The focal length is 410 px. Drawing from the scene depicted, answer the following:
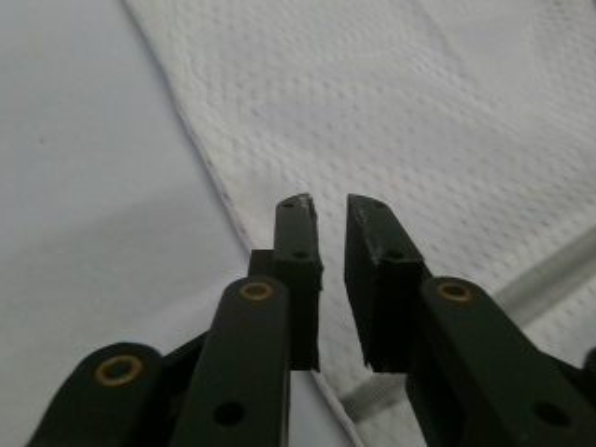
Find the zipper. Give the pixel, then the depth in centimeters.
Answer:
(582,252), 20.0 centimeters

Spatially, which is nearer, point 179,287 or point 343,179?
point 179,287

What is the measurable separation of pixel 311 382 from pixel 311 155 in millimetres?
85

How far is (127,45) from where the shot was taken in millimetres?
149

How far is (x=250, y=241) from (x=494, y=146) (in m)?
0.140

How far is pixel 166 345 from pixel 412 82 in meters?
0.159

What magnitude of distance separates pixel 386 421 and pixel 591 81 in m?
0.242

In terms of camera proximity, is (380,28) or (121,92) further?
(380,28)

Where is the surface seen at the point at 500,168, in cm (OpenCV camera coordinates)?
(9.8, -2.7, 19.9)

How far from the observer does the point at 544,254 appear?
191 mm

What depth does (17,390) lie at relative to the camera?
4.26 inches

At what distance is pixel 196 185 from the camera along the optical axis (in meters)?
0.142

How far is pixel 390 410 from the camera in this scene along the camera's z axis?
0.134 meters

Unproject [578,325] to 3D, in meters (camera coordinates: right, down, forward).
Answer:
(0.129, 0.047, 0.188)

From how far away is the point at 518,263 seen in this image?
18.5 cm

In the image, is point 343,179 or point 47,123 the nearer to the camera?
point 47,123

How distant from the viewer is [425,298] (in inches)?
2.82

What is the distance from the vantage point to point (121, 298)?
0.407 feet
